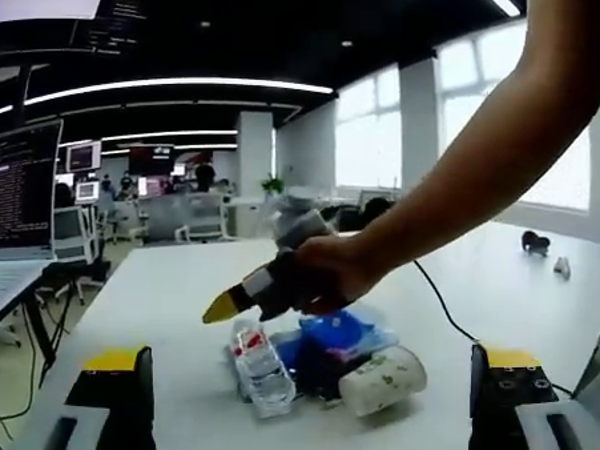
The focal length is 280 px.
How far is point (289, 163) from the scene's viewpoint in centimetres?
655.3

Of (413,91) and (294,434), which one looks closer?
(294,434)

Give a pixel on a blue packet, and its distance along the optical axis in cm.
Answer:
(337, 334), 38.2 cm

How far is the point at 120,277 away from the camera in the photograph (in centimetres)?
69.7

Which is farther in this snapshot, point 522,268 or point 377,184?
point 377,184

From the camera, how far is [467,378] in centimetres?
29.6

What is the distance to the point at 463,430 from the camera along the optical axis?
0.680 ft

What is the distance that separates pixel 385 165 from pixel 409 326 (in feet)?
11.87

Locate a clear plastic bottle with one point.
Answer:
(260, 372)

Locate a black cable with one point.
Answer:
(454, 324)

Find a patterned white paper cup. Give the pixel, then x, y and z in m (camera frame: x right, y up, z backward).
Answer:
(385, 380), at (0.089, -0.163, -0.255)

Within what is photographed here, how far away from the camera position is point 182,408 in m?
0.26

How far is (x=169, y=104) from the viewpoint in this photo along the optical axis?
485.5 cm

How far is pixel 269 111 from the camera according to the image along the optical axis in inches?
222.44

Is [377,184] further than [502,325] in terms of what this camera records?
Yes

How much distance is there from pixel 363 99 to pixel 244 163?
271.9 centimetres

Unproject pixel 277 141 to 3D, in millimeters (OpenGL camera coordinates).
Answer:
(-579, 2124, -6980)

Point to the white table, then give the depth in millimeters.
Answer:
(182,302), 568 millimeters

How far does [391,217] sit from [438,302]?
387 millimetres

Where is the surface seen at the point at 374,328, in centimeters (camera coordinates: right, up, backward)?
(10.0, -13.8, -35.3)

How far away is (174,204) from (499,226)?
3161 mm

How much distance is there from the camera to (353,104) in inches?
171.83
